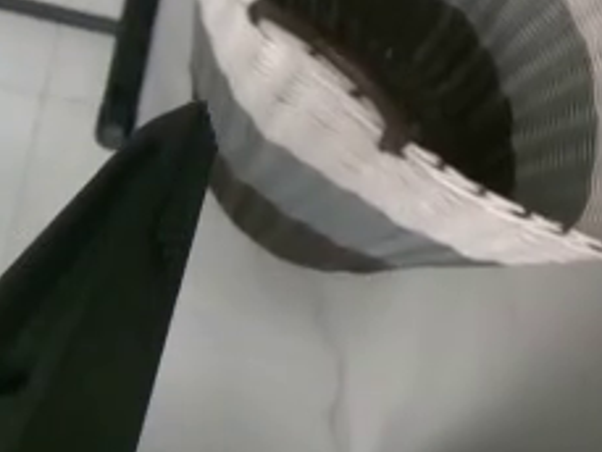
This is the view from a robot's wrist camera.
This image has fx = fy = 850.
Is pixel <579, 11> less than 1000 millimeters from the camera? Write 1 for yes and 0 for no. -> 1
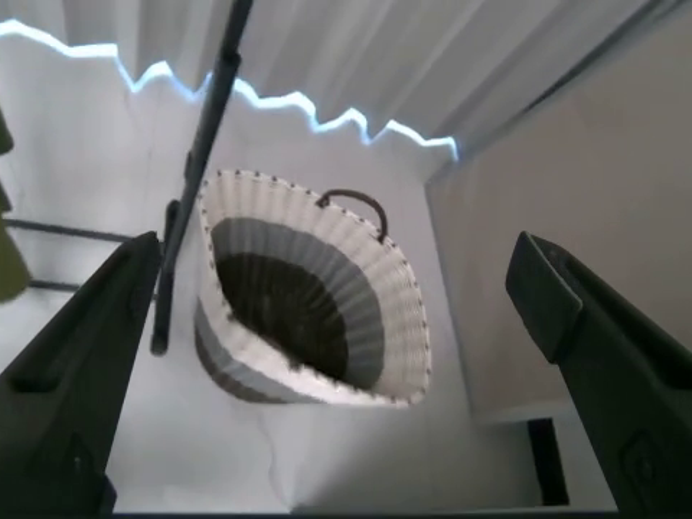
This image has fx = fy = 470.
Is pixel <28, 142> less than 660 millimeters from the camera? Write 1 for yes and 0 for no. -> 0
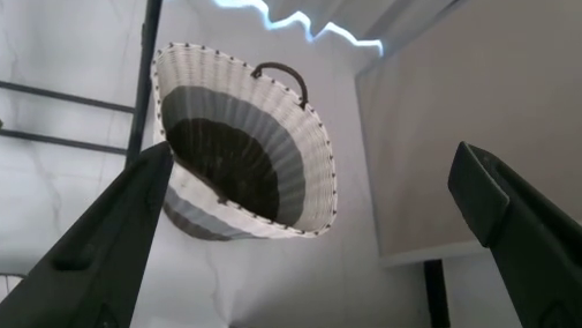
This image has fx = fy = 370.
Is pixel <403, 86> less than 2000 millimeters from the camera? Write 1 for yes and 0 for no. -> 1
